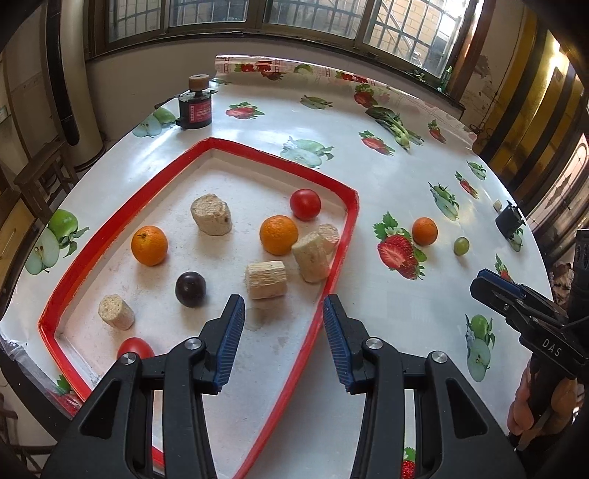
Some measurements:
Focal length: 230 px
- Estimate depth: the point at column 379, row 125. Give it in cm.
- 46.9 centimeters
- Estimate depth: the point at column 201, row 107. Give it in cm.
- 30.7 centimeters
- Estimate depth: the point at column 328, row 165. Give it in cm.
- 31.5 centimeters
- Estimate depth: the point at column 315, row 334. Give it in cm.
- 14.2 centimeters
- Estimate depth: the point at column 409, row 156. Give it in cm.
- 39.8 centimeters
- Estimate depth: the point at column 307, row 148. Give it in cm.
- 33.4 centimeters
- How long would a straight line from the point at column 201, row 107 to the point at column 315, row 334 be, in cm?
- 36.0 centimeters
